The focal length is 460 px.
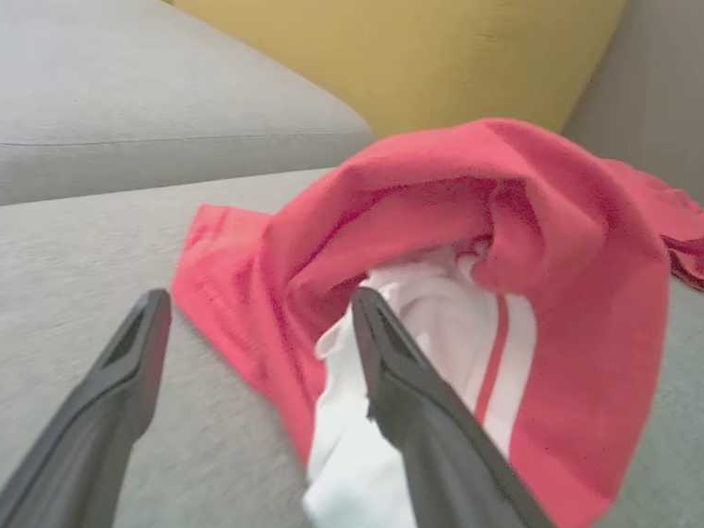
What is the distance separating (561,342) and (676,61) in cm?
79.9

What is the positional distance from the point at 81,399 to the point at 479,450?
0.061 meters

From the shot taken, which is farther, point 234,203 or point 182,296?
point 234,203

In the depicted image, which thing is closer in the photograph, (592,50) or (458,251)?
(458,251)

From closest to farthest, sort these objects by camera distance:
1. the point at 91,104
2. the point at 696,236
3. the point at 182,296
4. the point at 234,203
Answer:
the point at 182,296
the point at 234,203
the point at 696,236
the point at 91,104

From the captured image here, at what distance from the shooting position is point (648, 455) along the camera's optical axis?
209 mm

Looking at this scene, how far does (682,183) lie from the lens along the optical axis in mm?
784

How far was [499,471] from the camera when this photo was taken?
6.8cm

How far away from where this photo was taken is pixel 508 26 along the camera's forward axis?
625 millimetres

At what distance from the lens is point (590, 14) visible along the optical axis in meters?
0.691

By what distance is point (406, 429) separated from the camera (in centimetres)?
7.9

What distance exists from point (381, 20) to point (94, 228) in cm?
63.1

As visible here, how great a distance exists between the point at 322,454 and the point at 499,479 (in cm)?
7.3

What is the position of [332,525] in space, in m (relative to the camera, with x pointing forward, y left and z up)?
(0.112, 0.005, -0.065)

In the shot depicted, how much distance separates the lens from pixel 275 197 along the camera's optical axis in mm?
326

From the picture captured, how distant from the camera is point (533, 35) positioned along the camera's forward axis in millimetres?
648

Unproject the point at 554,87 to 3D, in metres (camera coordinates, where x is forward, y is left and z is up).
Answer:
(0.738, -0.293, 0.262)
